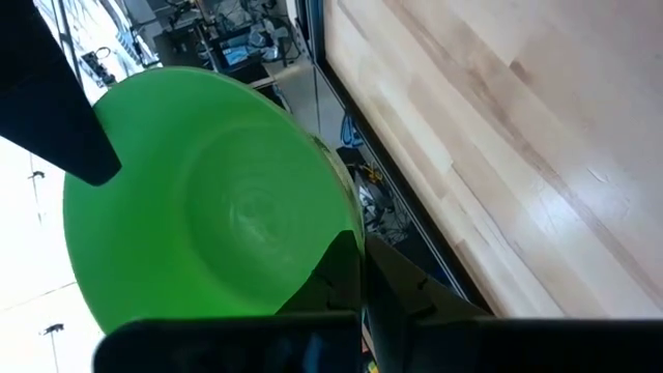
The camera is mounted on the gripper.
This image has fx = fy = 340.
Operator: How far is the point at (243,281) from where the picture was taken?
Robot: 161 mm
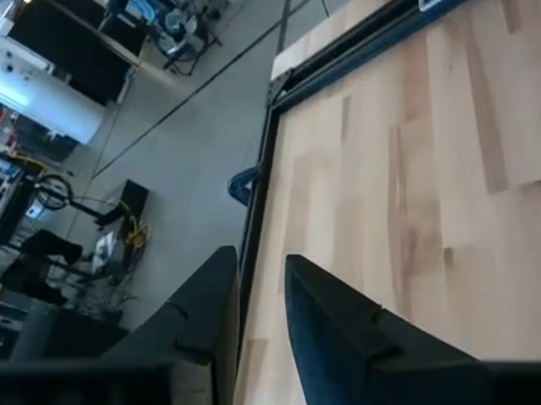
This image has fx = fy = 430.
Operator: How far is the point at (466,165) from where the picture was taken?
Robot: 444 mm
